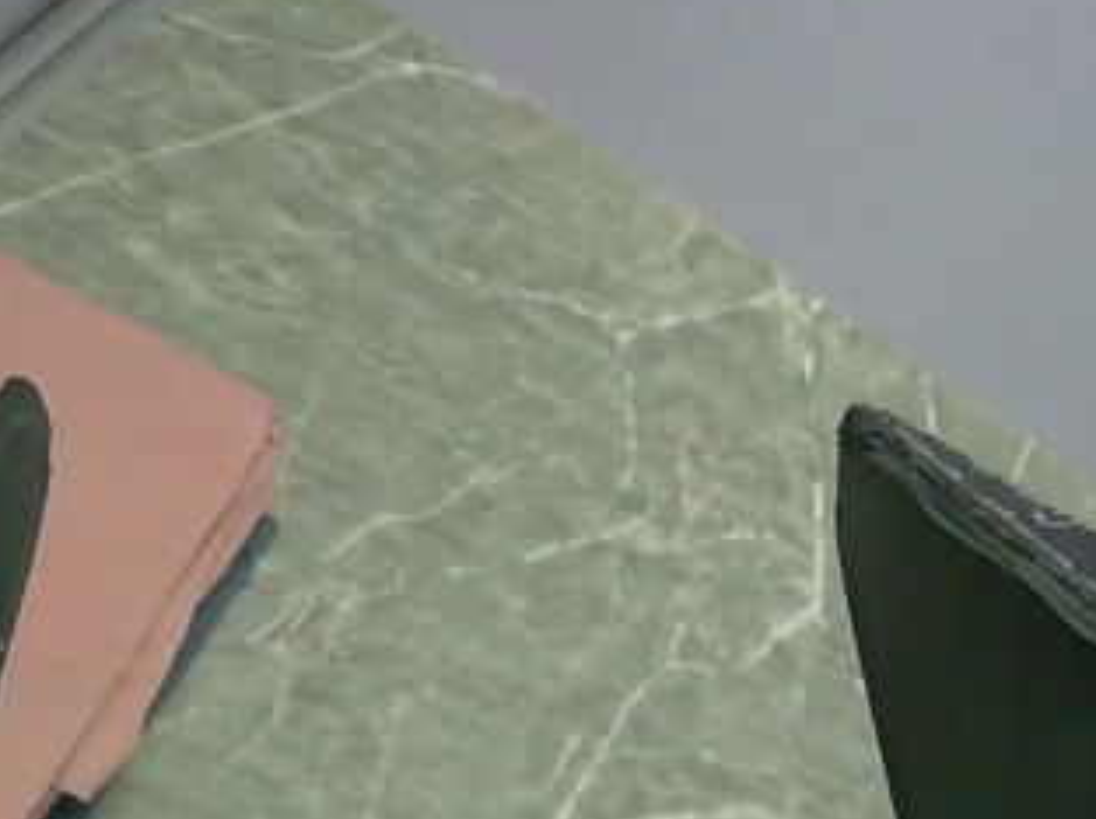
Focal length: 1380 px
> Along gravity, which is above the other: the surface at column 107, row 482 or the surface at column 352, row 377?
The surface at column 107, row 482
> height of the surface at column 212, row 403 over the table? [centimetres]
5.9 cm
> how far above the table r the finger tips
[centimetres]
36.8 cm
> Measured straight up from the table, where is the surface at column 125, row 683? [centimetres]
4.7 cm
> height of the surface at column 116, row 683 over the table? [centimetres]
5.0 cm
